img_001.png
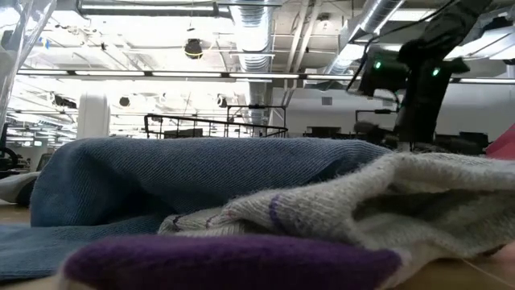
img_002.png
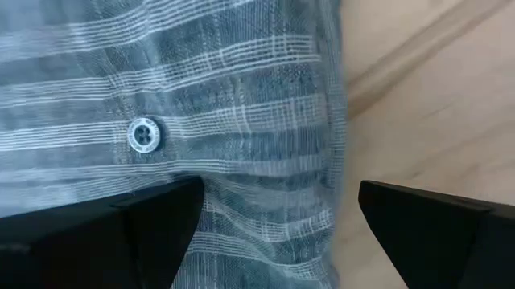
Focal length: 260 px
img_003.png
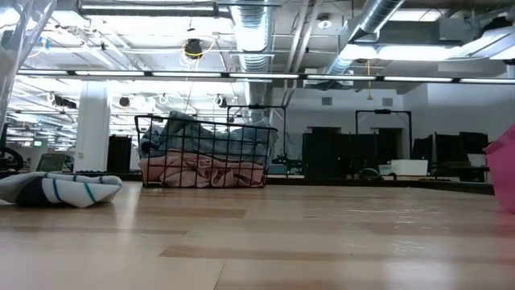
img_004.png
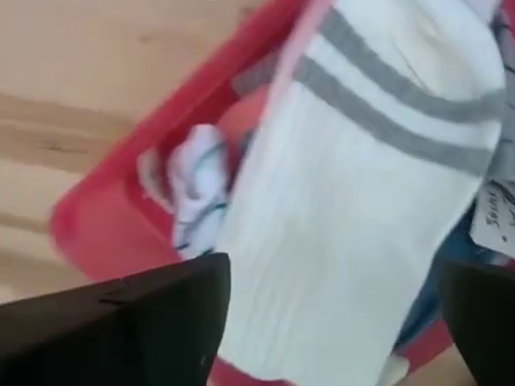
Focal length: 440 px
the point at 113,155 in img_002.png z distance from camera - 4 inches
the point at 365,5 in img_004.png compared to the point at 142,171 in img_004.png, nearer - The point at 365,5 in img_004.png
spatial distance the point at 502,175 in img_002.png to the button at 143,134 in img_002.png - 5 inches
